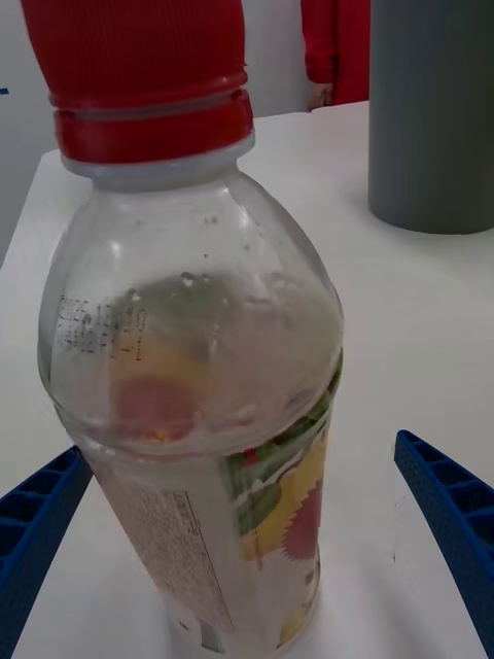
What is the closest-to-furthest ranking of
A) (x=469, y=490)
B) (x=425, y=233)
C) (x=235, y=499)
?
(x=235, y=499) → (x=469, y=490) → (x=425, y=233)

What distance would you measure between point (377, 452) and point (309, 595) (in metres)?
0.101

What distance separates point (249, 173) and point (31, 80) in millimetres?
1047

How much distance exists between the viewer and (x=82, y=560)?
18.3 cm

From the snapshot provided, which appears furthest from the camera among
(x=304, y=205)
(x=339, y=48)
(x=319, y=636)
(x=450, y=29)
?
(x=339, y=48)

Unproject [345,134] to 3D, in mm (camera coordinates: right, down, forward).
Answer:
(194, -376, 761)

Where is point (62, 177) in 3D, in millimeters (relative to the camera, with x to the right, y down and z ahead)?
(-299, -257, 665)

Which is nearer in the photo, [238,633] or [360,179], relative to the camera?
[238,633]

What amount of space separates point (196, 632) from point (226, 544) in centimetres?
7.5

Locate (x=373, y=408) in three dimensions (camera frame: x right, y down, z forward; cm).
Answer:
(8.1, 4.7, 25.1)

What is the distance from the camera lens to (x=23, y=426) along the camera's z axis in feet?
0.815

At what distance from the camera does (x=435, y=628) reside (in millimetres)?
159

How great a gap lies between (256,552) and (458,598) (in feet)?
0.413

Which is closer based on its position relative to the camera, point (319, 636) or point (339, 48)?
point (319, 636)

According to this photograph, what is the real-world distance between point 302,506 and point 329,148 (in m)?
0.716

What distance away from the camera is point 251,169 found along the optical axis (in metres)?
0.649

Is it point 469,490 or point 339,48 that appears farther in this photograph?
point 339,48

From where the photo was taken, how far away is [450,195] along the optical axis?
0.396 m

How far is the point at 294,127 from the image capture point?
840 mm

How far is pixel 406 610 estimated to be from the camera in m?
0.164

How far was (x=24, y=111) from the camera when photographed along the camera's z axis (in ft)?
4.208

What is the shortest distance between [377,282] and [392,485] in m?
0.205

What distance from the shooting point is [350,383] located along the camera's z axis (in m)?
0.268
